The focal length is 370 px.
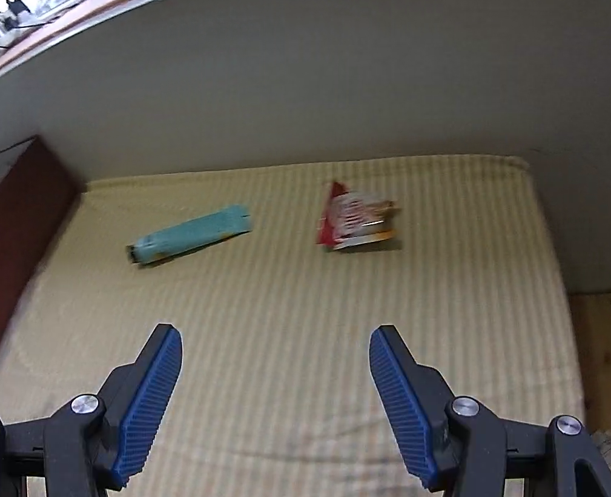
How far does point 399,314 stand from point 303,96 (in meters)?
0.187

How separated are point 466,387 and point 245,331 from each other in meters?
0.151

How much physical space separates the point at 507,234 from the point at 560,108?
12.6 cm

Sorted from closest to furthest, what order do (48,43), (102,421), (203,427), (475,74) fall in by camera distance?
1. (102,421)
2. (203,427)
3. (475,74)
4. (48,43)

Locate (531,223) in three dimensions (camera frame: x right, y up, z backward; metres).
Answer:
(0.179, 0.018, -0.257)

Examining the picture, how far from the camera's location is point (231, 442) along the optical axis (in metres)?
0.206

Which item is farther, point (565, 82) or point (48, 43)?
point (48, 43)

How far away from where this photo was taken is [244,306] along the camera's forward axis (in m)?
0.268

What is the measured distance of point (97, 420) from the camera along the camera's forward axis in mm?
67

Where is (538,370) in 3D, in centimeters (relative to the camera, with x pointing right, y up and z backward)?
(14.6, -7.6, -19.1)

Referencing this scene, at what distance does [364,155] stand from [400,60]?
9.8 centimetres

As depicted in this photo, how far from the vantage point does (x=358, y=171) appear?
1.073 feet

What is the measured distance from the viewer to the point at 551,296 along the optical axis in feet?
0.714

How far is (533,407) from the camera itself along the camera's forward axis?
17.8 cm

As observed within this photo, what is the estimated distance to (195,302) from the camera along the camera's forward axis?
27.8cm

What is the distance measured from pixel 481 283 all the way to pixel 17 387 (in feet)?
1.312

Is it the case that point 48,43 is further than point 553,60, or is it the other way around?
point 48,43

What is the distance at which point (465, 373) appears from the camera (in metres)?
0.204

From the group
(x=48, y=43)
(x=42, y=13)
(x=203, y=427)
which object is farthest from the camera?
(x=42, y=13)

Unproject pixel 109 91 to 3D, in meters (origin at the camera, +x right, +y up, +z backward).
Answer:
(-0.189, 0.152, -0.305)

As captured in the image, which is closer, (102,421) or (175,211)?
(102,421)

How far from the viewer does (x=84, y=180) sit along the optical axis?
0.416 meters

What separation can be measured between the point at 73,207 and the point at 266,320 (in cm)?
31.8
